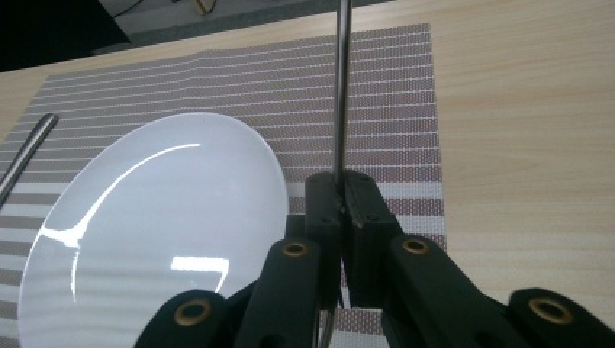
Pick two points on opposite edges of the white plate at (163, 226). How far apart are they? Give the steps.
Physical size ≈ 19.9 cm
Edge pixels: (21, 295), (277, 163)
Size in the image = √((277 - 21)² + (295 - 163)²) = 288 px
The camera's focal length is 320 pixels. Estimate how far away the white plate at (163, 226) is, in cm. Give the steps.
Depth = focal length × physical size / size in the image = 320 × 19.9 / 288 = 22.1 cm
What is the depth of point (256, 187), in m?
0.219
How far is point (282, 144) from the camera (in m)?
0.243
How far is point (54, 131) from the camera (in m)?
0.331
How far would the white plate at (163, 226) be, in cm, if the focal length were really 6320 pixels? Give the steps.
Depth = focal length × physical size / size in the image = 6320 × 19.9 / 288 = 436.7 cm
